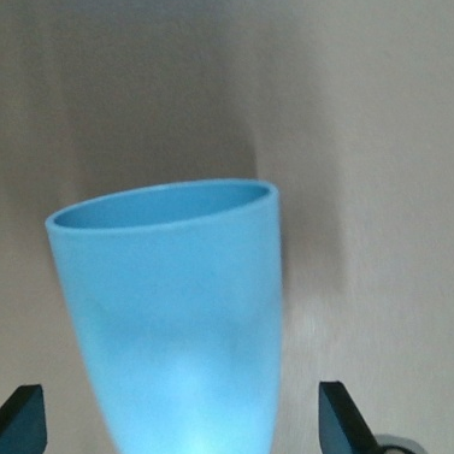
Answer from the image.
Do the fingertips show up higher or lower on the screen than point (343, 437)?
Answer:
higher
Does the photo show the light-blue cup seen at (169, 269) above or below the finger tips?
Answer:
above
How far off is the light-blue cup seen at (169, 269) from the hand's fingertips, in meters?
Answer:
0.064
